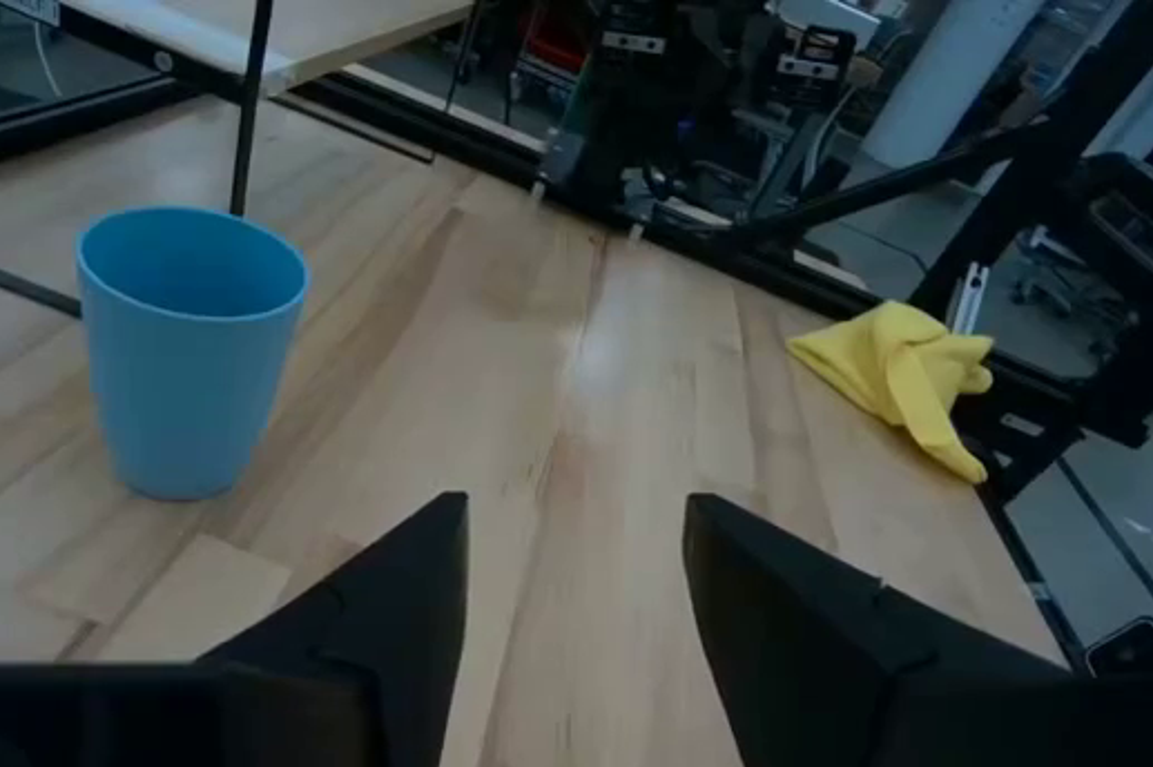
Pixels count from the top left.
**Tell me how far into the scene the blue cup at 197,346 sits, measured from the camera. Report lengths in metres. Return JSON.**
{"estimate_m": 0.25}

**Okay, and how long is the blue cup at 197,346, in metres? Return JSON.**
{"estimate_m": 0.12}

